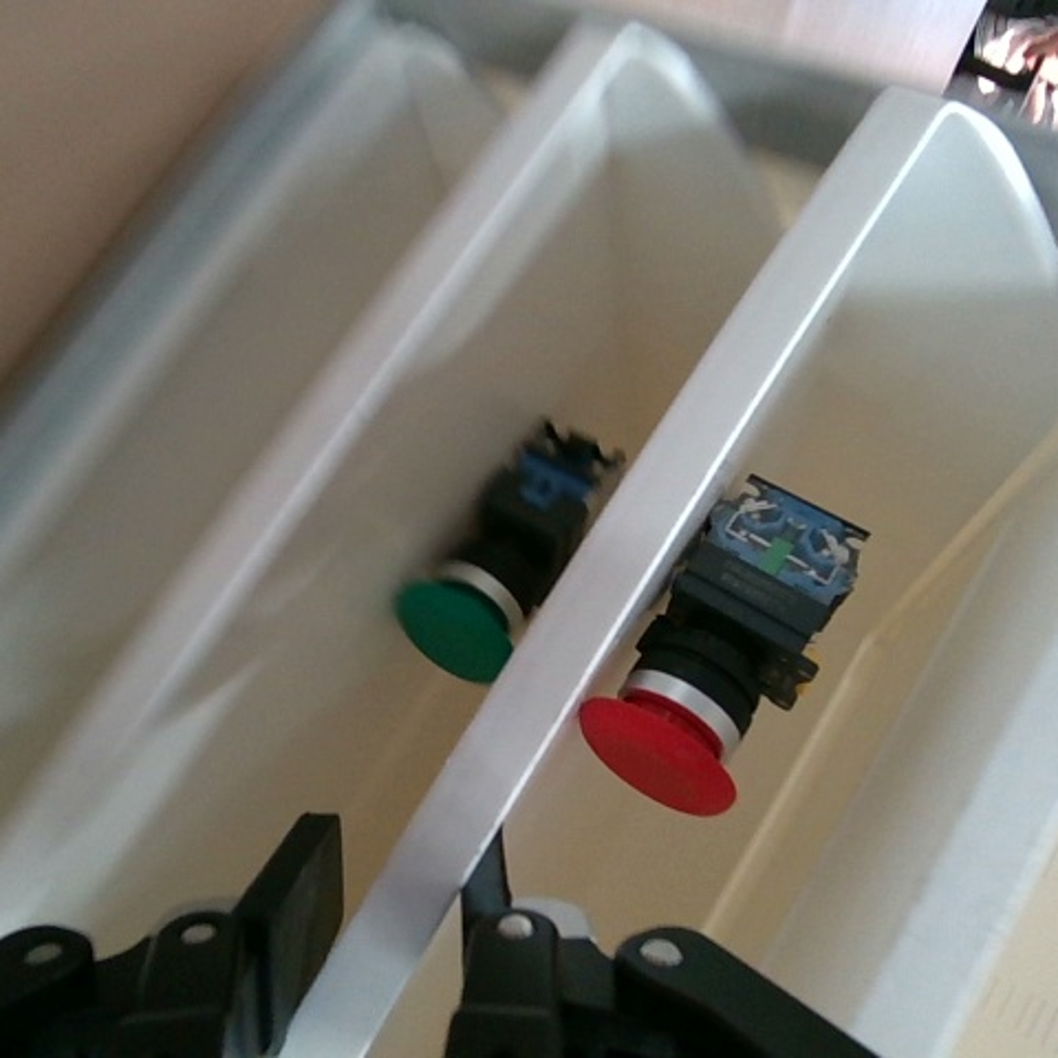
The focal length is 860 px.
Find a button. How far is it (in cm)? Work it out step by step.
Pixel: (664, 748)
Endpoints: (633, 788), (688, 710)
Size in pixels = √((688 − 633)² + (788 − 710)²) = 95 px
Physical size ≈ 1.9 cm
Depth = focal length × physical size ÷ size in pixels = 860 × 1.9 ÷ 95 = 17.2 cm
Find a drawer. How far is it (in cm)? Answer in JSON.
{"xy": [728, 397], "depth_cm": 15.4}
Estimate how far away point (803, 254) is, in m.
0.160
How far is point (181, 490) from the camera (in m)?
0.220
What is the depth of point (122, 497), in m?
0.210
